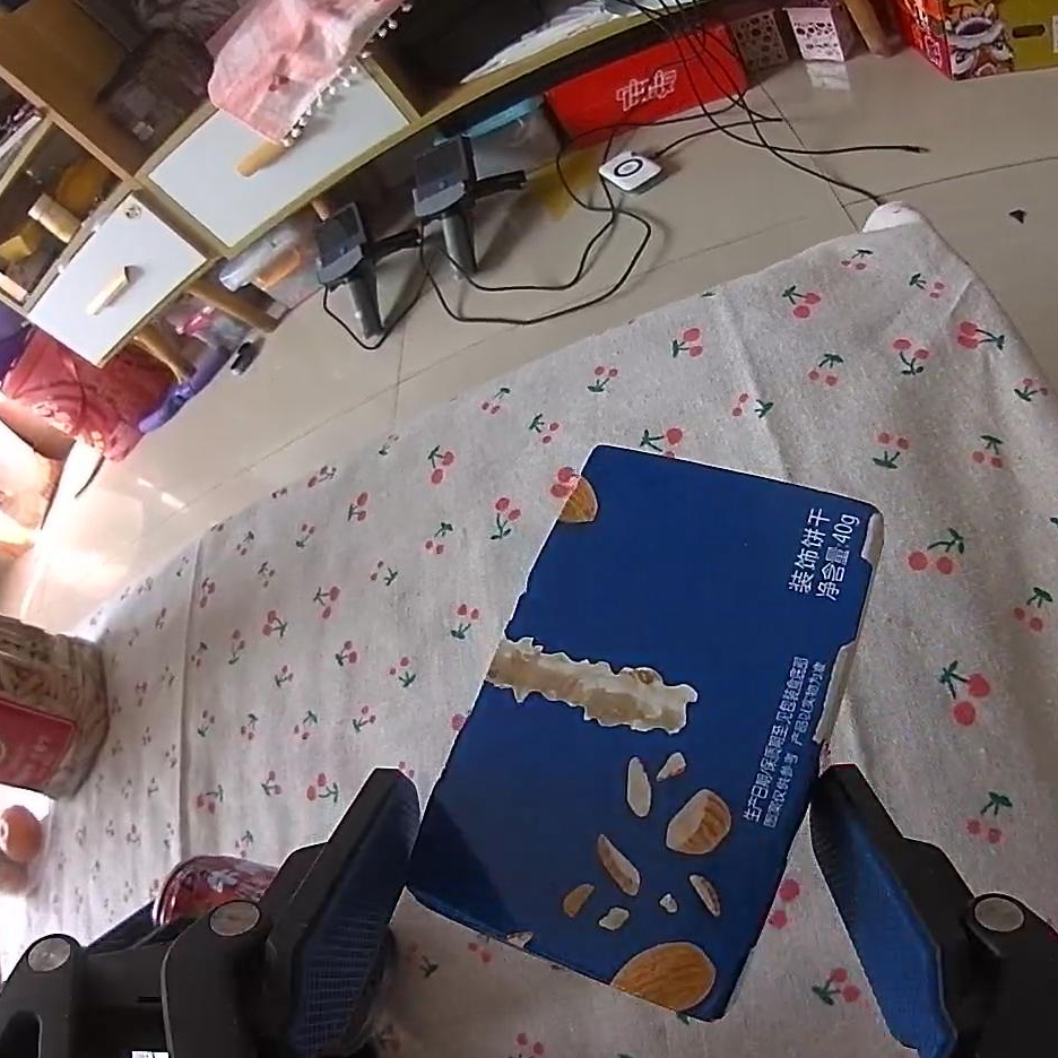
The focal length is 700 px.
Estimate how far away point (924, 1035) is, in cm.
6.6
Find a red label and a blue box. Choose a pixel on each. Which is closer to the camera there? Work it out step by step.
Red label: at (37, 744), depth ≈ 29.9 cm
Blue box: at (615, 811), depth ≈ 10.4 cm
Compare the depths: 10.4 < 29.9
Closer to the camera: blue box
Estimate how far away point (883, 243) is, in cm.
23.7
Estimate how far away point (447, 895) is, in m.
0.103
